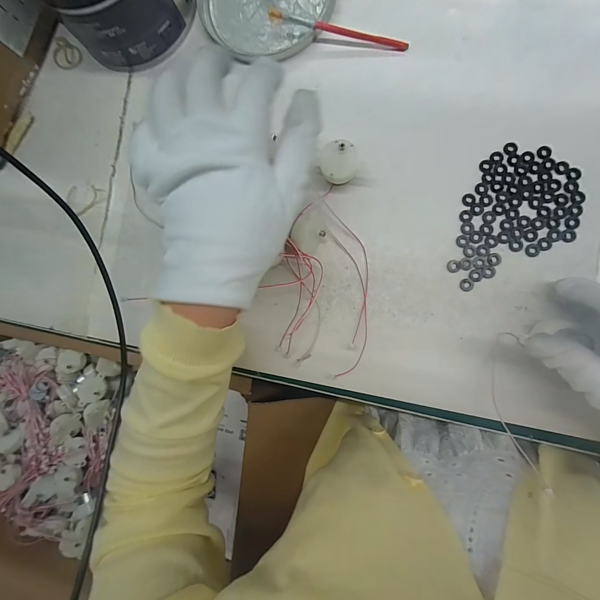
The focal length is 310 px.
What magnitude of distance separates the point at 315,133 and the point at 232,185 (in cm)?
6.6

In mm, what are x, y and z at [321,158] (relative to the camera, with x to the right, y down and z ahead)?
(17, -116, 251)

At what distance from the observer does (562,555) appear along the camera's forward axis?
0.158m

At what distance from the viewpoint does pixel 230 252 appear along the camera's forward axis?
17.9 cm

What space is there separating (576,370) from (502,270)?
0.295 ft

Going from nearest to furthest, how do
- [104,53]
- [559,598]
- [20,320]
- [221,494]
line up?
[559,598]
[104,53]
[20,320]
[221,494]

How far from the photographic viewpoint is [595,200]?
243mm

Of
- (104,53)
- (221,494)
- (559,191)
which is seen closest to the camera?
(559,191)

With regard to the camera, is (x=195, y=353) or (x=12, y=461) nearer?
(x=195, y=353)

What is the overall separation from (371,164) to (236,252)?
16.5cm

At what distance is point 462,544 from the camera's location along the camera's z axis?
174mm

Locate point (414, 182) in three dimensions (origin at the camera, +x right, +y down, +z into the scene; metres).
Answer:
(0.100, -0.102, 0.266)

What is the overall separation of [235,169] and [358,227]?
0.129 m

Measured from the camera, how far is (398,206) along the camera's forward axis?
26.9cm

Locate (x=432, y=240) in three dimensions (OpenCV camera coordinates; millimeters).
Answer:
(114, -51, 262)

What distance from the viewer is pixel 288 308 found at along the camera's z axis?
0.916ft

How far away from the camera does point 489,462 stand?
0.231m

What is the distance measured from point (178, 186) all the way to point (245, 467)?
0.295 metres

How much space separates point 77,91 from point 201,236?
282 millimetres

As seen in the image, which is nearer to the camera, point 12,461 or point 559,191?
point 559,191

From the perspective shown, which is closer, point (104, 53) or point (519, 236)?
point (519, 236)

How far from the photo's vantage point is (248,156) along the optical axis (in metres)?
0.180

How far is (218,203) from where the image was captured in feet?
0.587
